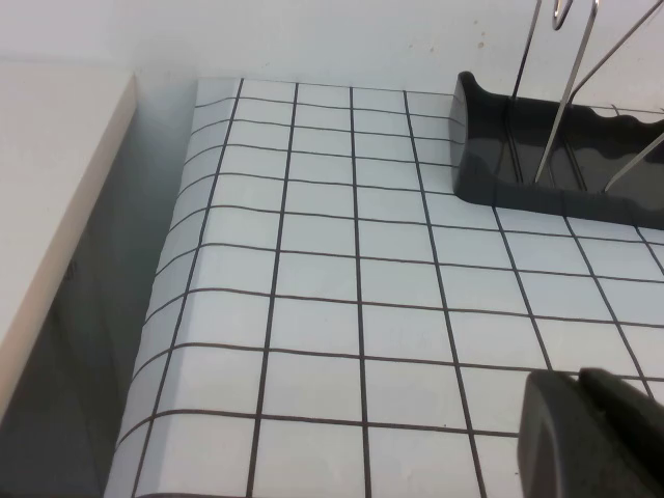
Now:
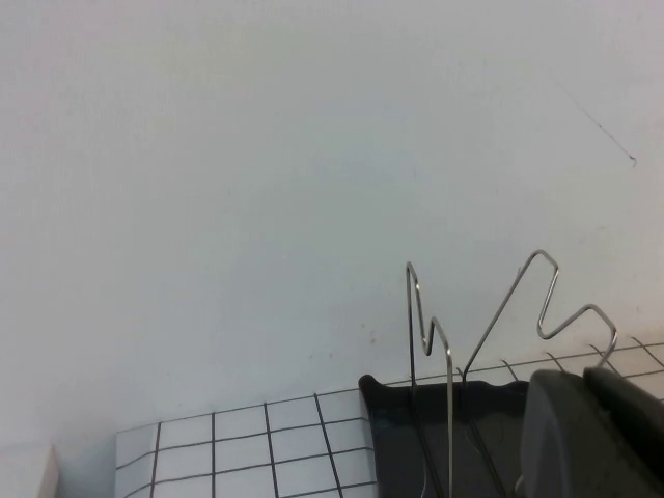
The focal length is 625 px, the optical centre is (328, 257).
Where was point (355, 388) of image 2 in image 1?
[448, 92]
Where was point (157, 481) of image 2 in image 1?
[235, 119]
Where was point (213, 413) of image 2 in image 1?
[297, 83]
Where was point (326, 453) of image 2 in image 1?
[408, 136]
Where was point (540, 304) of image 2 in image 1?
out of view
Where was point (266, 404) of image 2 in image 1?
[352, 87]
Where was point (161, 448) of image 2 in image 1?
[242, 97]
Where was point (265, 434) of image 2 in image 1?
[347, 109]
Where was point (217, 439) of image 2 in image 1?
[299, 102]
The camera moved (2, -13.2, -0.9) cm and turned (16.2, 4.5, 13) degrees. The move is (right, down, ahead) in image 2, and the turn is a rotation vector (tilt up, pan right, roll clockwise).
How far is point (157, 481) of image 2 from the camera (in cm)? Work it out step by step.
Match in image 1: (235, 119)
Lens distortion: small
Corrected for the turn = (235, 119) rotated by (-16.2, -4.5, -13) degrees = (177, 326)
Disparity in y = 326 - 481 = -155 px
Pixels from centre = 326 - 257 = 69 px
Depth = (focal length * move down - pixels from centre * move ahead) / disparity = (625 * (-13.2) - 69 * (-0.9)) / (-155) = (-8250 - (-62.1)) / (-155) = -8187.9 / (-155) = 52.8 cm
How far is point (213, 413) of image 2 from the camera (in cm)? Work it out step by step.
Match in image 1: (297, 83)
Lens distortion: small
Corrected for the turn = (297, 83) rotated by (-16.2, -4.5, -13) degrees = (232, 278)
Disparity in y = 278 - 413 = -135 px
Pixels from centre = 278 - 257 = 21 px
Depth = (focal length * move down - pixels from centre * move ahead) / disparity = (625 * (-13.2) - 21 * (-0.9)) / (-135) = (-8250 - (-18.9)) / (-135) = -8231.1 / (-135) = 61.0 cm
